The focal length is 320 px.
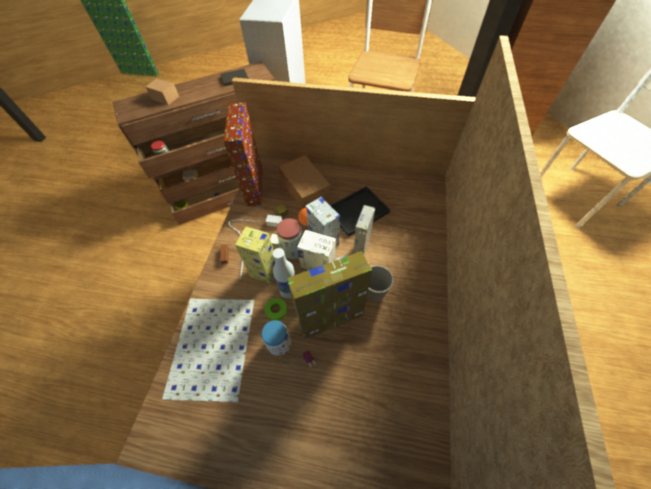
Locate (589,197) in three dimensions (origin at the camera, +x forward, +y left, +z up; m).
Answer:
(2.167, -1.779, 0.315)

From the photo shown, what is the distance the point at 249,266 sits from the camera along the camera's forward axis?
1008mm

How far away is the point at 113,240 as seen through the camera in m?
2.079

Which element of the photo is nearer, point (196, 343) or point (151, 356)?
point (196, 343)

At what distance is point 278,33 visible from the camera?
180.8 cm

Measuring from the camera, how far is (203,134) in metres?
1.981

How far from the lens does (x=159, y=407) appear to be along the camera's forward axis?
0.875 metres

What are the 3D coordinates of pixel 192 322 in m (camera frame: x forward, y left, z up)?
(1.003, 0.415, -0.242)

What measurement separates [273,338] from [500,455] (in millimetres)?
551

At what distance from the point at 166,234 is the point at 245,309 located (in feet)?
4.439

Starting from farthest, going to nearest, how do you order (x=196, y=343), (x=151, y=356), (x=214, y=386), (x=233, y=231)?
1. (x=151, y=356)
2. (x=233, y=231)
3. (x=196, y=343)
4. (x=214, y=386)

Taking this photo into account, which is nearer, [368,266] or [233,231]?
[368,266]

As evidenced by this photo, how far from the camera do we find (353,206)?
1.235 m

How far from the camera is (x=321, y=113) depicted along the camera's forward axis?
3.892 ft

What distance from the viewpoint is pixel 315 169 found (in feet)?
4.070

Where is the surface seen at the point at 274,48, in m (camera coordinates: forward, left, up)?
(1.879, 0.297, 1.144)

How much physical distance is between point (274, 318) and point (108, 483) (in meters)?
0.507

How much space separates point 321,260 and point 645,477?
168.1cm

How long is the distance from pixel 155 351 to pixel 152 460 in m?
0.983

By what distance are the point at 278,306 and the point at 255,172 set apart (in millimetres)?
506

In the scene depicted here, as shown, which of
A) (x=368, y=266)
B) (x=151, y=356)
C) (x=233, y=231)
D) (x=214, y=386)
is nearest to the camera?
(x=368, y=266)

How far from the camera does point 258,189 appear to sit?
121.8 centimetres
